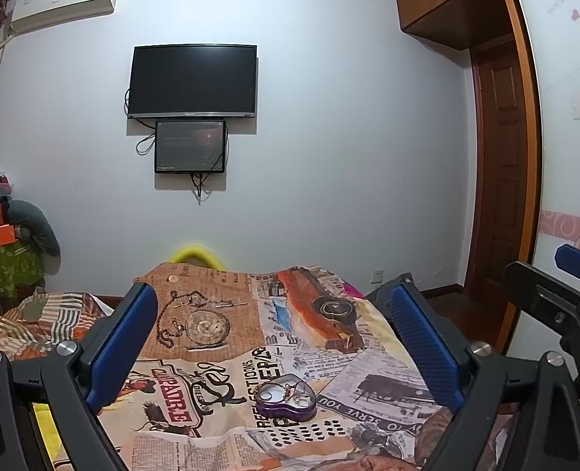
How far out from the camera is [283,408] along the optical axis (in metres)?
0.437

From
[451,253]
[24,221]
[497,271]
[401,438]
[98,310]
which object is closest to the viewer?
[401,438]

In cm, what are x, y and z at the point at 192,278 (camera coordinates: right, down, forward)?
(-32.5, 14.9, 95.9)

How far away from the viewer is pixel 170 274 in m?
0.930

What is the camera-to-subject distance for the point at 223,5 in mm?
1390

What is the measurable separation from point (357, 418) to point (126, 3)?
2218 millimetres

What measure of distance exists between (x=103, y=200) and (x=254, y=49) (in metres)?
1.238

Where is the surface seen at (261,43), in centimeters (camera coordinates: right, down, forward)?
(-15.8, -113.7, 150.5)

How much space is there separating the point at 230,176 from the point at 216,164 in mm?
128

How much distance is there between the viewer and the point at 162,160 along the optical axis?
1.463 metres

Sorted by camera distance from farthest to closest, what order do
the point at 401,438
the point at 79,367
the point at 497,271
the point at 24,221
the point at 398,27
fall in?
the point at 497,271
the point at 398,27
the point at 24,221
the point at 401,438
the point at 79,367

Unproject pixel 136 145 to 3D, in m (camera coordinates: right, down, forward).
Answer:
(-0.869, -0.495, 1.473)

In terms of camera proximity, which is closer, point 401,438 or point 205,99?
point 401,438

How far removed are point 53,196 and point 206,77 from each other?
3.867ft

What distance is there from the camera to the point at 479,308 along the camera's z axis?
75.60 inches

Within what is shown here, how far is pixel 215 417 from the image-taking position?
1.394 feet

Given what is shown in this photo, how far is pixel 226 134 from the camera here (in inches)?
62.10

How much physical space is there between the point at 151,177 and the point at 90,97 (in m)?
0.650

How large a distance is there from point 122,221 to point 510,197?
8.241 ft

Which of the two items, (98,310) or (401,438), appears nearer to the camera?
(401,438)

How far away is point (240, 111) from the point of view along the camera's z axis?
150.8 centimetres

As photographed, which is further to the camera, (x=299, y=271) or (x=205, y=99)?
(x=205, y=99)

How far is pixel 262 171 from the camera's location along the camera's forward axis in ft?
5.506
